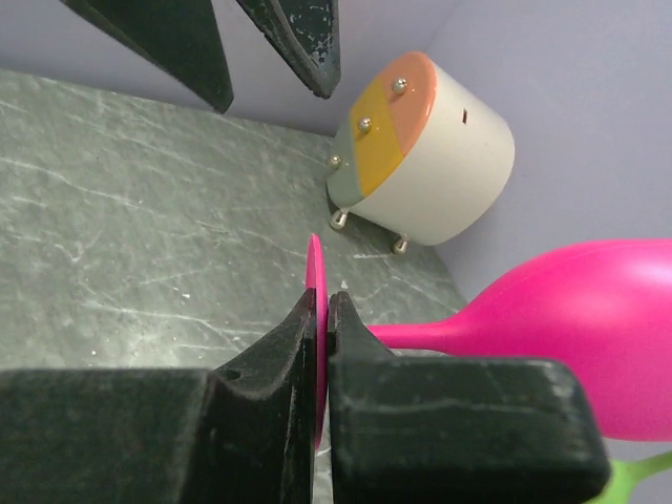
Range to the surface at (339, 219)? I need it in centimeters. 62.8
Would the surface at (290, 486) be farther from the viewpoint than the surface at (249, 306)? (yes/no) No.
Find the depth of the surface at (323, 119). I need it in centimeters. 81.2
